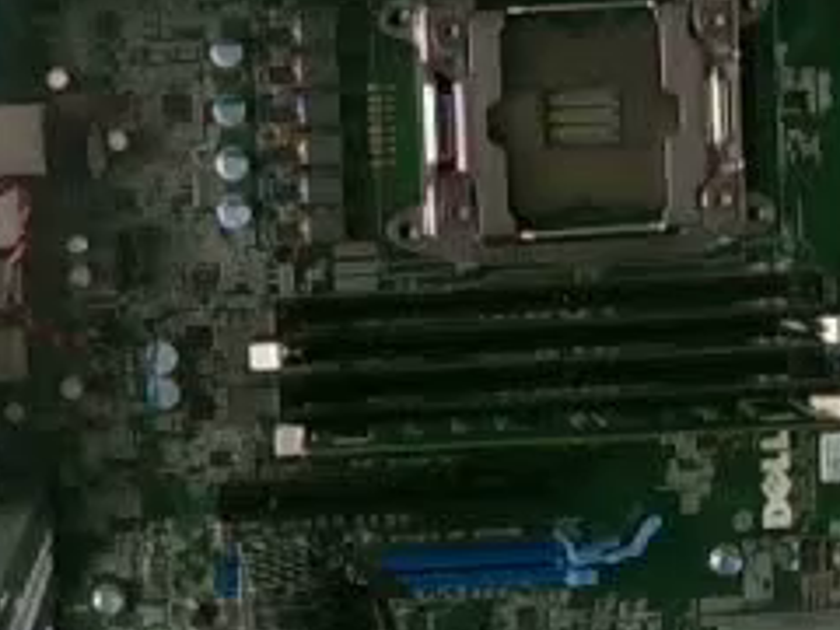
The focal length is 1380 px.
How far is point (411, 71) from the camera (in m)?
0.360
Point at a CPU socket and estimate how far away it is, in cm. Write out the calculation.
Pixel: (579, 89)
Opposite edges: (421, 119), (739, 108)
Apparent size = sqrt((739 - 421)**2 + (119 - 108)**2) = 318 px
Physical size ~ 8.4 cm
Distance from the camera = focal length * physical size / apparent size = 1380 * 8.4 / 318 = 36.5 cm
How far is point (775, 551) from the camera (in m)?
0.368
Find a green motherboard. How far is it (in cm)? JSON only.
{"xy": [554, 246], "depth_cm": 36.0}
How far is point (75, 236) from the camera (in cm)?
35.2
